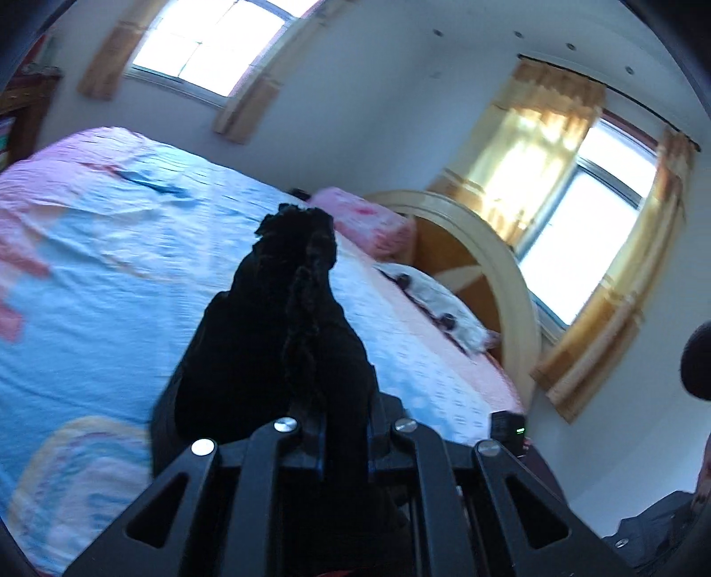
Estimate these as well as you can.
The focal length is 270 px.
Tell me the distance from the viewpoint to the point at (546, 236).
approximately 47.6 inches

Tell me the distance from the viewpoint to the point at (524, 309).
approximately 44.1 inches

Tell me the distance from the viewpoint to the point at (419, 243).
approximately 63.7 inches

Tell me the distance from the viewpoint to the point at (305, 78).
approximately 65.4 inches

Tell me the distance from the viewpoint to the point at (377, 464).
approximately 2.6 inches

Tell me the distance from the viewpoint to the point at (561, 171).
approximately 40.8 inches

